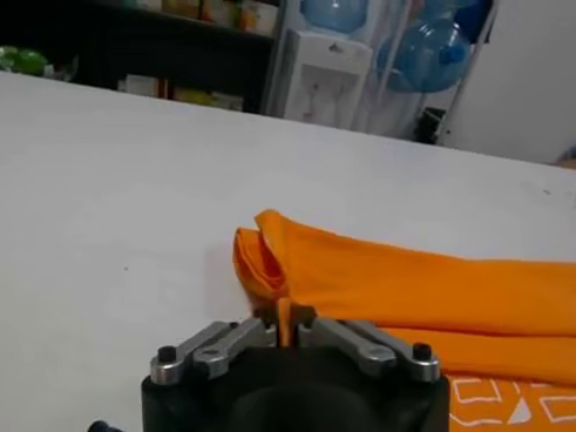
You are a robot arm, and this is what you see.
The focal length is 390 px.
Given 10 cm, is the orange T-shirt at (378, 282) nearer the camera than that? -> no
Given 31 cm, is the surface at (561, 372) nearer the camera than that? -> yes
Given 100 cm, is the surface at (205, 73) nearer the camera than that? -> no
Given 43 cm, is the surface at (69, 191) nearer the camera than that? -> yes
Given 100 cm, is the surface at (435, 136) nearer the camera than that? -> no
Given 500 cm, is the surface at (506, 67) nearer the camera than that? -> yes
